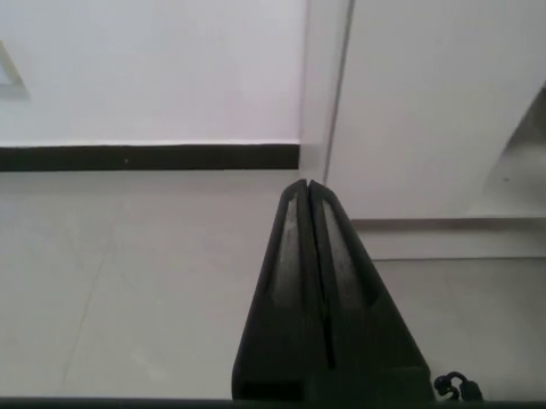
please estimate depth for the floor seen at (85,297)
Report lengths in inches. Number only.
23.6
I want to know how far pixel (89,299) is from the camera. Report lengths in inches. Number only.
23.5
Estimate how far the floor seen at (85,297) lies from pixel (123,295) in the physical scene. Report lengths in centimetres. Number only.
6.0
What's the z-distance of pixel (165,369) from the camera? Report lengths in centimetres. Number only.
53.1
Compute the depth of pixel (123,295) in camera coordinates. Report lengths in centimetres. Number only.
60.1
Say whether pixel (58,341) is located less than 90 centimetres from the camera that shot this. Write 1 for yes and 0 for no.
1
